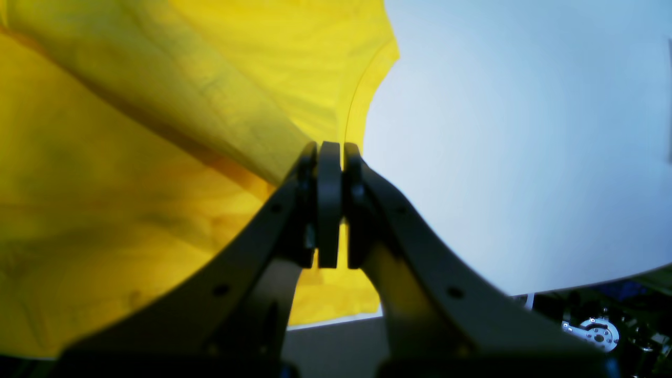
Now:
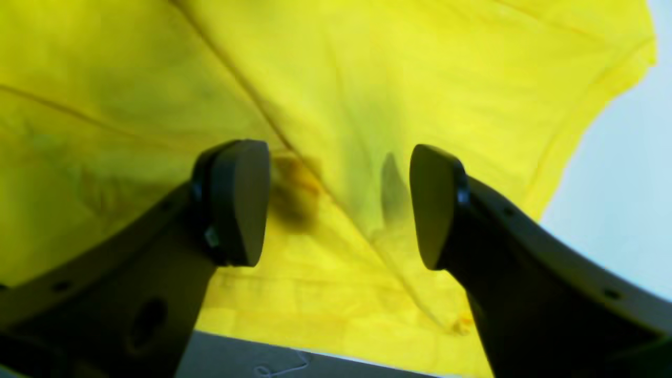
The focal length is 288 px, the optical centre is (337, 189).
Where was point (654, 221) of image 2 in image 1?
[447, 162]
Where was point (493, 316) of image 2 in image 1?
on the gripper
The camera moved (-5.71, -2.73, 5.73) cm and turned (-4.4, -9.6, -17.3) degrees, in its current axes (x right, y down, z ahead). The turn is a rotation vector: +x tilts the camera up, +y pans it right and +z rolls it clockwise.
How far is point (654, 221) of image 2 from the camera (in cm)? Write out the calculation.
Same point in image 1: (447, 162)
Lens distortion: too large to triangulate
Depth ≈ 18.1 cm
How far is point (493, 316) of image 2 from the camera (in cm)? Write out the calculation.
Same point in image 1: it moves with the camera, so can't triangulate
Depth ≈ 7.3 cm
